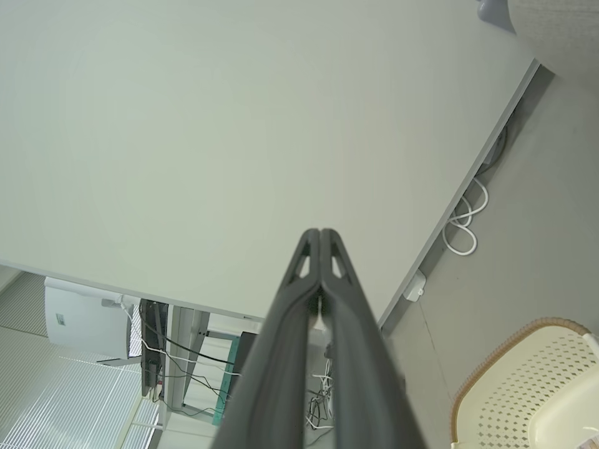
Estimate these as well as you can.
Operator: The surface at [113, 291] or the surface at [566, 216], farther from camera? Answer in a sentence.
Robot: The surface at [113, 291] lies farther out.
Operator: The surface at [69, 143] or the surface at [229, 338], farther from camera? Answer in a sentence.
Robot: The surface at [229, 338] lies farther out.
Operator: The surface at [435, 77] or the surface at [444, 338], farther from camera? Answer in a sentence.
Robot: The surface at [444, 338] lies farther out.
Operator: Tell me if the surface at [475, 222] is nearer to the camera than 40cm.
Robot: no
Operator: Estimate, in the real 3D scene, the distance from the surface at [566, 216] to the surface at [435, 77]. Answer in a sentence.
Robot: I'd say 37.6cm.
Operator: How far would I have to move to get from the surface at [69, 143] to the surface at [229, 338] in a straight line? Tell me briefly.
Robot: roughly 165.5cm
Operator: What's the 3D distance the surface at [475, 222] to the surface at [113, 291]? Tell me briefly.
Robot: Straight line: 108.7cm.
